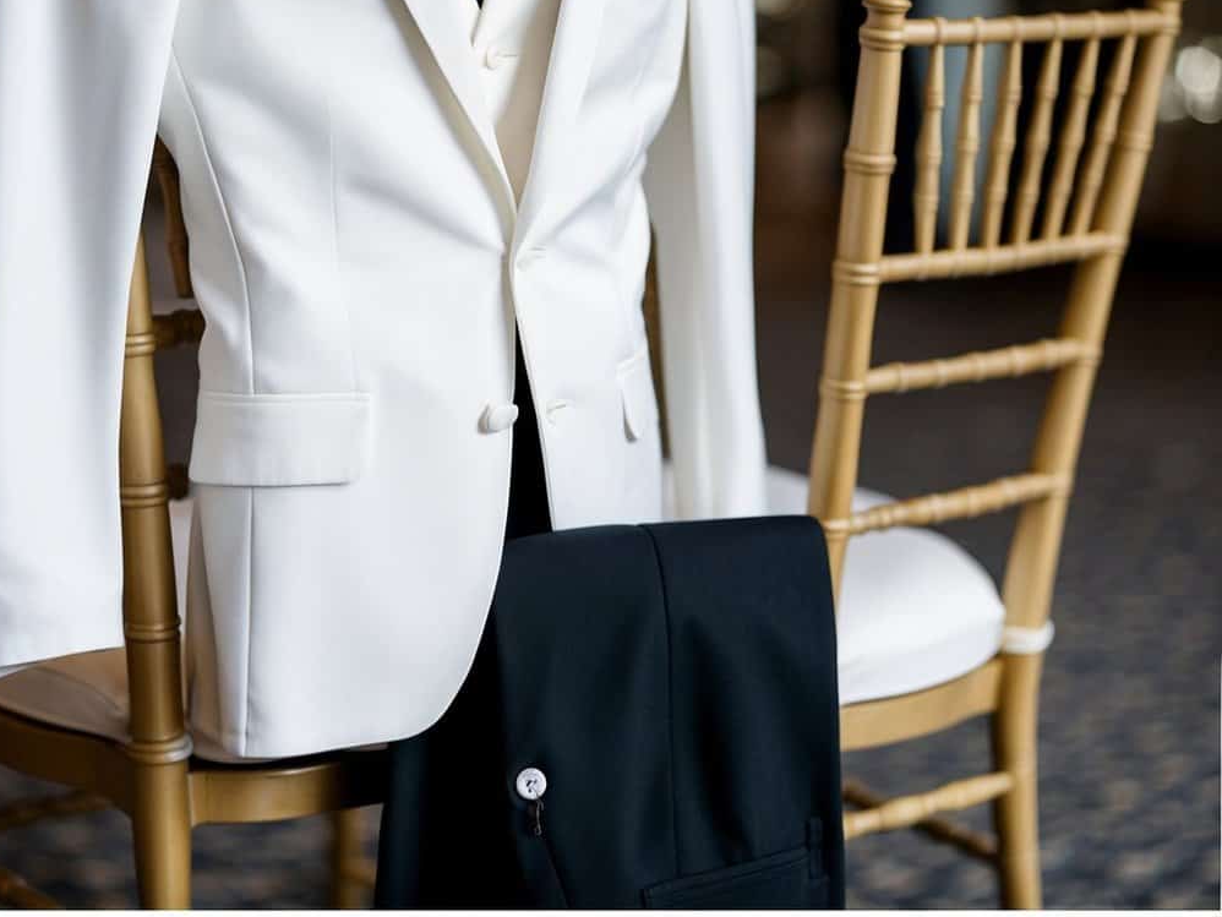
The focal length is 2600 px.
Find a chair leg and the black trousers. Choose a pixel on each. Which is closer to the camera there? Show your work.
Chair leg: at (1025, 781), depth ≈ 204.8 cm
Black trousers: at (464, 741), depth ≈ 169.8 cm
Depths: 169.8 < 204.8
Closer: black trousers
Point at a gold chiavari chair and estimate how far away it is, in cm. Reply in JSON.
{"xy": [1065, 356], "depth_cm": 198.6}
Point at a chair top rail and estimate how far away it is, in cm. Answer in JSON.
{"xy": [1023, 25], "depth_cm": 183.9}
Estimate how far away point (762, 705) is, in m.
1.718
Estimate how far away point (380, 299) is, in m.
1.631
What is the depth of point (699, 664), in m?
1.709
